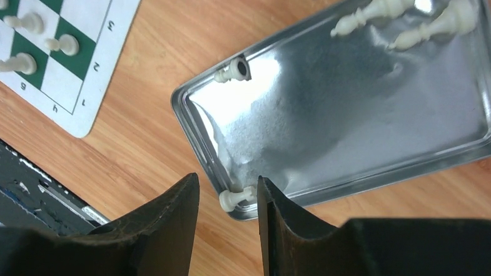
| the white pawn seen at <65, 44> forward separation from the gripper tips along the gripper's pointing direction (centimetres) | 12 |
| fingertip plane to the shiny metal tray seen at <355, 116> (centimetres) | 5 |
| lens-to-board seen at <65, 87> distance (centimetres) | 24 |
| hand lateral shift for the cream-white pawn seen at <20, 62> (centimetres) | left by 18 |
| viewer distance to the cream-white pawn seen at <20, 62> (centimetres) | 23 |
